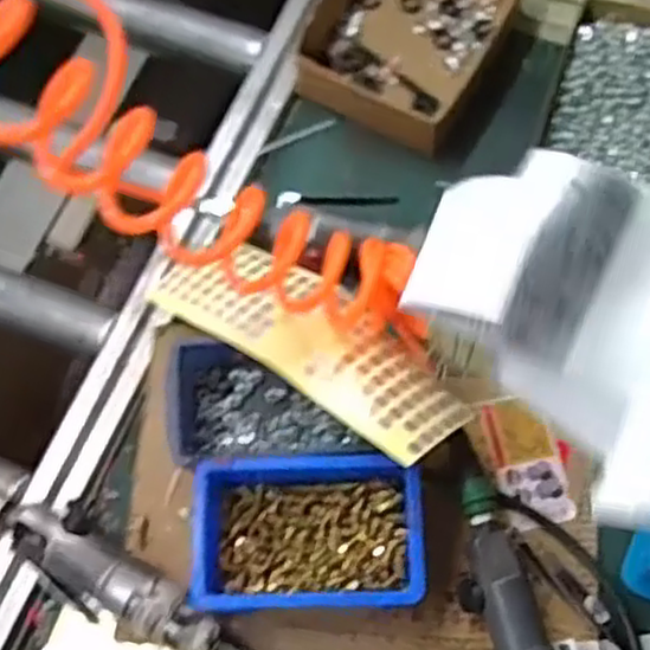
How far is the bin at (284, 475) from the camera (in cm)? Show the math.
Opposite edges: (190, 545), (426, 536)
Real span ≈ 16.2 cm
Span in the image = √((426 − 190)² + (545 − 536)²) = 236 px
Focal length ≈ 860 px
Distance from the camera = focal length × real span ÷ span in the image = 860 × 16.2 ÷ 236 = 59.0 cm
